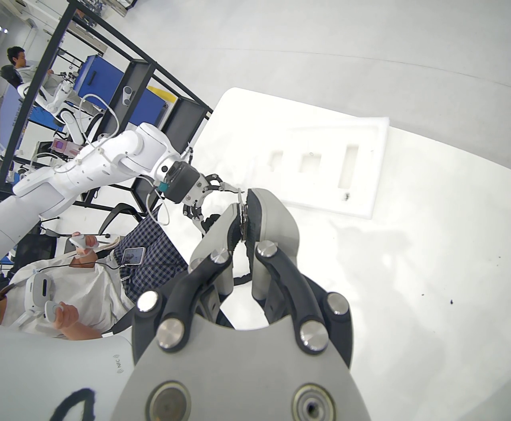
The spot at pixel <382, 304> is 0 millimeters above the table.
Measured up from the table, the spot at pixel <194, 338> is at 404 millimeters.
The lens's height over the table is 452 millimeters.
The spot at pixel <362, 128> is 24 millimeters above the table.
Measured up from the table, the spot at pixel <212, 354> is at 403 millimeters.
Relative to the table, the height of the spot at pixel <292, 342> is 389 millimeters.
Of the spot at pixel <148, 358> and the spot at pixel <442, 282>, the spot at pixel <148, 358> is higher.
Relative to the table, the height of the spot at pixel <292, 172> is 24 millimeters.
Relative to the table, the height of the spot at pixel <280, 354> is 393 millimeters.
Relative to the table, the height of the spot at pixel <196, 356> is 406 millimeters.
